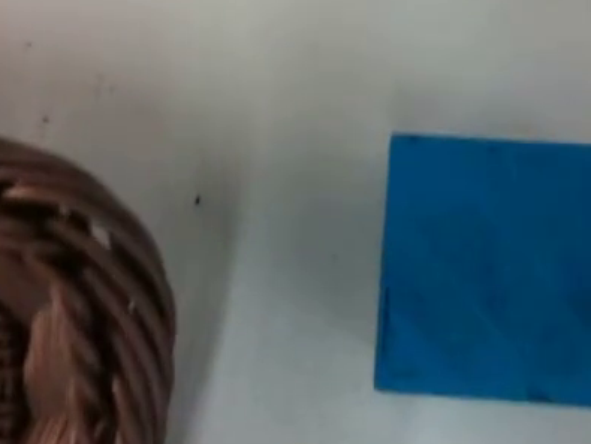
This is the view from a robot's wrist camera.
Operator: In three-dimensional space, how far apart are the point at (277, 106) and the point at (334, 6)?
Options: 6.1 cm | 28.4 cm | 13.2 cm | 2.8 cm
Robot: 2.8 cm
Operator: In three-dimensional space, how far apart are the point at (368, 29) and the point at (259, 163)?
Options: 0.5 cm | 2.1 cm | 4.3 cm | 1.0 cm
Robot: 4.3 cm
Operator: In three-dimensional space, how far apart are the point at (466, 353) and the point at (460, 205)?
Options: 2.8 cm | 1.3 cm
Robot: 2.8 cm
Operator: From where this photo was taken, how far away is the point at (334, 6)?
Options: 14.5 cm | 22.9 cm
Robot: 22.9 cm
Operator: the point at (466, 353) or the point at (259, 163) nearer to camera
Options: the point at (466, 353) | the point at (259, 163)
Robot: the point at (466, 353)
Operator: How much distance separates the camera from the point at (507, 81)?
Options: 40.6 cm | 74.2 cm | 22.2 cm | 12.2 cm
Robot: 22.2 cm
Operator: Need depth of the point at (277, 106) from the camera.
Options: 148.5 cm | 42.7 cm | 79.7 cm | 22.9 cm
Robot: 22.9 cm
